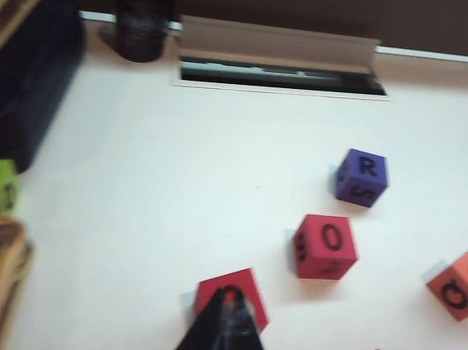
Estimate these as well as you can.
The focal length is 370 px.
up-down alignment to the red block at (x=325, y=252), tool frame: 18.8 cm down
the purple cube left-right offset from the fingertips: 12.7 cm right
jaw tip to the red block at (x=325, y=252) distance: 29.5 cm
